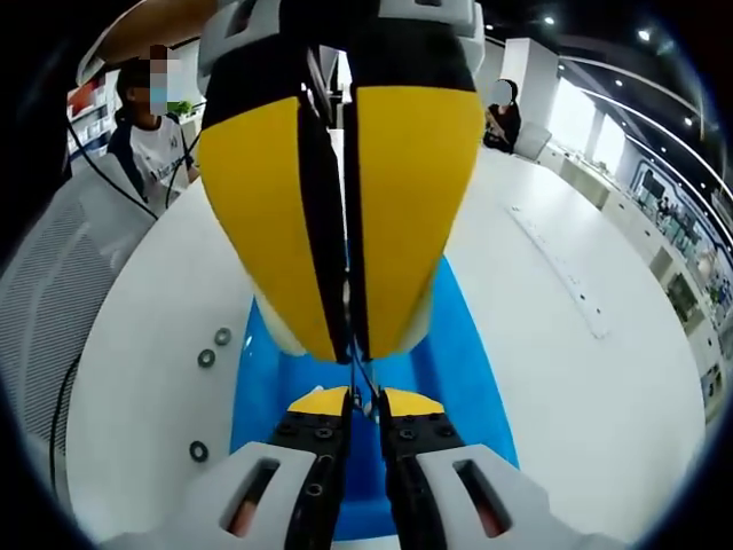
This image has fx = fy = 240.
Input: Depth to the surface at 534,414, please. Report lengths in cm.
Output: 13.0 cm or so.
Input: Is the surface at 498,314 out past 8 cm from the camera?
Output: Yep.
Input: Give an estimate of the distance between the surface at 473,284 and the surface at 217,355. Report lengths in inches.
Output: 9.1 in or so.
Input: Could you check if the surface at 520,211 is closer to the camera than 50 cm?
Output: Yep.
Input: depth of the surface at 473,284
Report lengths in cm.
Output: About 22.0 cm from the camera.
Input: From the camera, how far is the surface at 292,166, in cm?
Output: Roughly 3.2 cm from the viewpoint.
